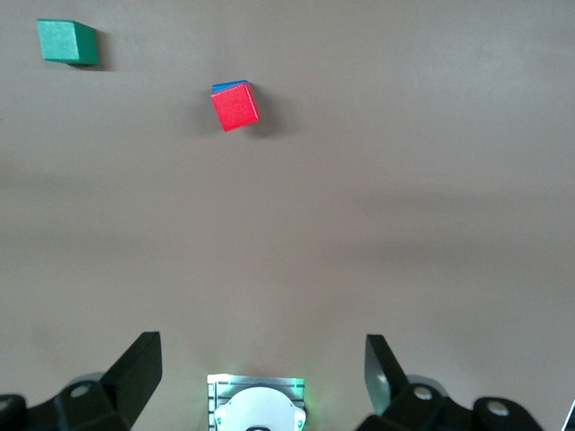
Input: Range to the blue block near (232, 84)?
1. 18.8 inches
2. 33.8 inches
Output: 1.
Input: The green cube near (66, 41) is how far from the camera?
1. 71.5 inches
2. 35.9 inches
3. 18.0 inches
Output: 3.
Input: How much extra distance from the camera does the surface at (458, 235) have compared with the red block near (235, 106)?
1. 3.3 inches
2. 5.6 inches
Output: 2.
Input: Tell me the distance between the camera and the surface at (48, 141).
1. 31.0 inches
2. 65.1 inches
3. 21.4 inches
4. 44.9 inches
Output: 3.
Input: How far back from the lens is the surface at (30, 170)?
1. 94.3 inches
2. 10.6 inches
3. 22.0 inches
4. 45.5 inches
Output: 3.
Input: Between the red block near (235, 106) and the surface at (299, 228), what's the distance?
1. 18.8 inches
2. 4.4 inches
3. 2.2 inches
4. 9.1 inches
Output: 4.
